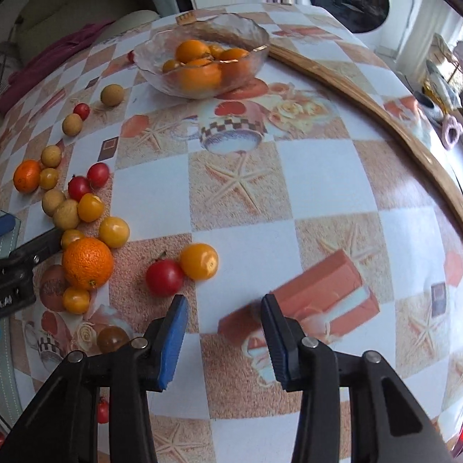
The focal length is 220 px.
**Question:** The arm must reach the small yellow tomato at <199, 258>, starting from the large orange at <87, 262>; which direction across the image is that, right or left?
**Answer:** right

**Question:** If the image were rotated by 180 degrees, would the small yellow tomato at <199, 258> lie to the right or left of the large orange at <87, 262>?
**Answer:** left

